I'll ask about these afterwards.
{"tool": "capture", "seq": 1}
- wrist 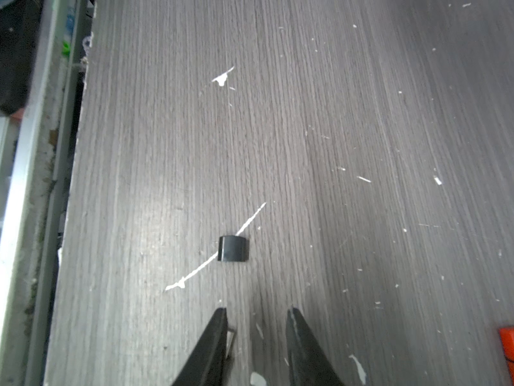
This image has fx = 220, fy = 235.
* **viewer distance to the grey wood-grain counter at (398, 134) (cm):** 17
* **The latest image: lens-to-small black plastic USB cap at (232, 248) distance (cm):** 13
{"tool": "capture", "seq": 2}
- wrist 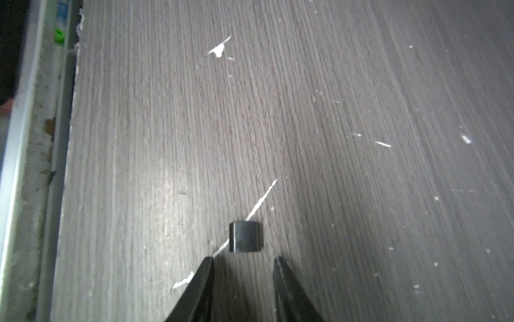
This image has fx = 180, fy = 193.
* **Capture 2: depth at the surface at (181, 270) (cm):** 10
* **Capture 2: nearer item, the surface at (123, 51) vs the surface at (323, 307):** surface at (323, 307)
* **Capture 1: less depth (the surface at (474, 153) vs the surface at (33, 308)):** surface at (33, 308)
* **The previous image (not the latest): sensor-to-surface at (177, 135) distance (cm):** 15
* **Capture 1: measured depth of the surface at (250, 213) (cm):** 14
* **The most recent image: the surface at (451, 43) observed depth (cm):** 14
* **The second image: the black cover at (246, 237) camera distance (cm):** 10
